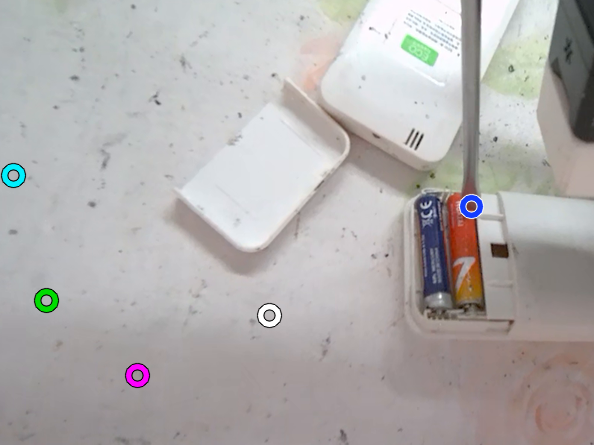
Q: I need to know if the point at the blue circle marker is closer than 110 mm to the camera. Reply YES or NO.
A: NO
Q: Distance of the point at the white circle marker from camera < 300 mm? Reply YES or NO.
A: YES
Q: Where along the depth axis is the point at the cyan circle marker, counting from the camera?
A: 209 mm
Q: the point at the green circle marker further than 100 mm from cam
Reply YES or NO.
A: YES
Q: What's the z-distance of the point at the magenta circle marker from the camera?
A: 199 mm
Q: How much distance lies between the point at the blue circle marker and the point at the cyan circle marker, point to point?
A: 155 mm
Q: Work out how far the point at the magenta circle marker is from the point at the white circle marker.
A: 44 mm
